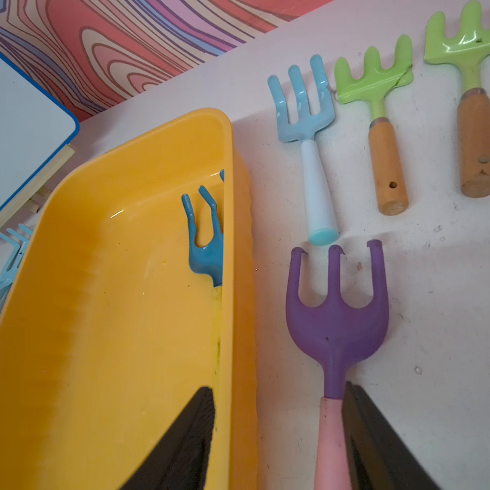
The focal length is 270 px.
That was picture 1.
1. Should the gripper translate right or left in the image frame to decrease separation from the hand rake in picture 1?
Right.
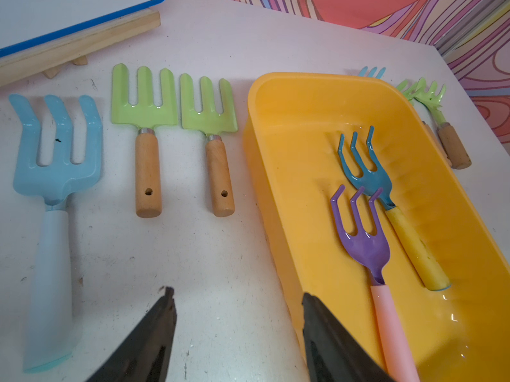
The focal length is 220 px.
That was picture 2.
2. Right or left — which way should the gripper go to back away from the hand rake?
Right.
